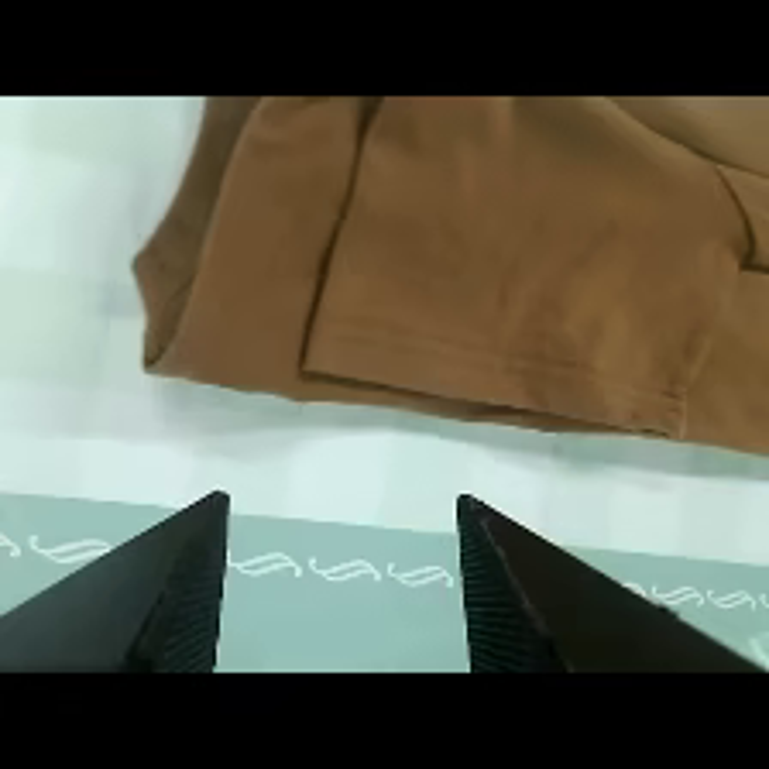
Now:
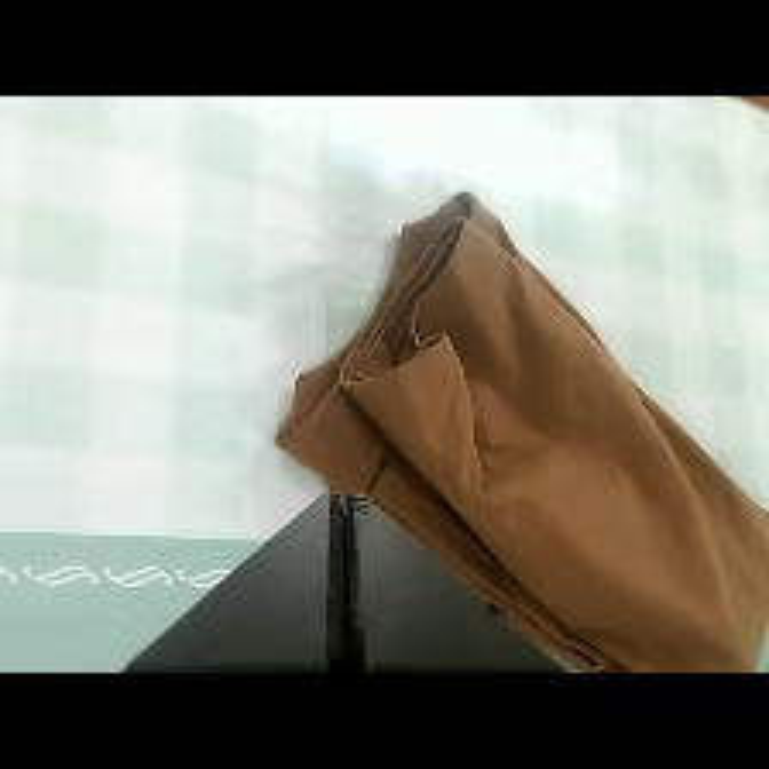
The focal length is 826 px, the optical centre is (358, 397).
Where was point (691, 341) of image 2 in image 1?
out of view
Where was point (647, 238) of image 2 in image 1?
out of view
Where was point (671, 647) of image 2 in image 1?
out of view
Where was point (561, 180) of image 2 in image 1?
out of view
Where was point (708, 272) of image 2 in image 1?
out of view
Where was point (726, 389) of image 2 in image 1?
out of view
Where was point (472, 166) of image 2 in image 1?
out of view
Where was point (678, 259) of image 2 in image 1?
out of view
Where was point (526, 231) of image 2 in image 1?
out of view
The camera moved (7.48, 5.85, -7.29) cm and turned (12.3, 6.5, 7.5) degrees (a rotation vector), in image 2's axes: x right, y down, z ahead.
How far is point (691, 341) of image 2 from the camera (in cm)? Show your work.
Same point in image 1: out of view, so can't triangulate
Depth by eye ~ 57.9 cm
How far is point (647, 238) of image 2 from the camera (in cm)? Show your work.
Same point in image 1: out of view, so can't triangulate
Depth by eye ~ 57.9 cm
